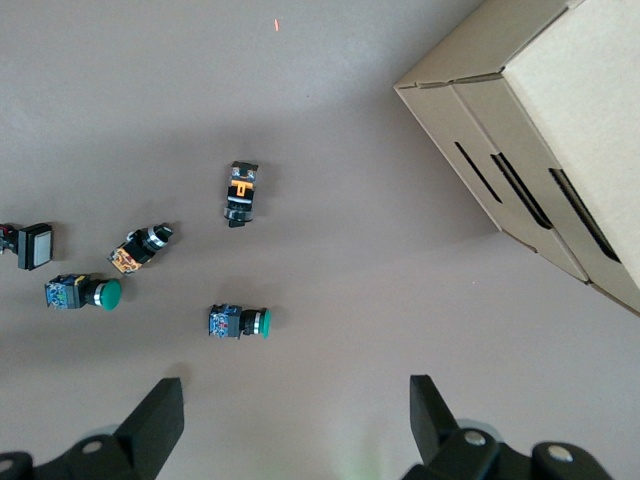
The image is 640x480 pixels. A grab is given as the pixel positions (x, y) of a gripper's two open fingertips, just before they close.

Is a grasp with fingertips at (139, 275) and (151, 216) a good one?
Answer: Yes

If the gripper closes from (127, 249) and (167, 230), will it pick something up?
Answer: No

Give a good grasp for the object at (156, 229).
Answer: [[124, 226], [161, 258]]

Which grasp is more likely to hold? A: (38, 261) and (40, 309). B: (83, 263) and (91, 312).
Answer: B

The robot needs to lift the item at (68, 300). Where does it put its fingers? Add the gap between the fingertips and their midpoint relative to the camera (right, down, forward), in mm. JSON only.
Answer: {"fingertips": [[85, 268], [90, 307]], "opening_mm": 57, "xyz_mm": [-301, 60, 494]}

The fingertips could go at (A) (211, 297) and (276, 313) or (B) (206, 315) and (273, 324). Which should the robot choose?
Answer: B

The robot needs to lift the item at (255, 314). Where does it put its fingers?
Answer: [[207, 311], [272, 327]]

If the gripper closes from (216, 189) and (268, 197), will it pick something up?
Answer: Yes

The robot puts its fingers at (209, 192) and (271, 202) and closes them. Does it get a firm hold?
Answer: Yes

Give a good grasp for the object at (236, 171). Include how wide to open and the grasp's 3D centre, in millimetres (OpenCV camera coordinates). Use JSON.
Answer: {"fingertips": [[221, 191], [263, 197]], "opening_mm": 50, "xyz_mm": [-96, -57, 468]}

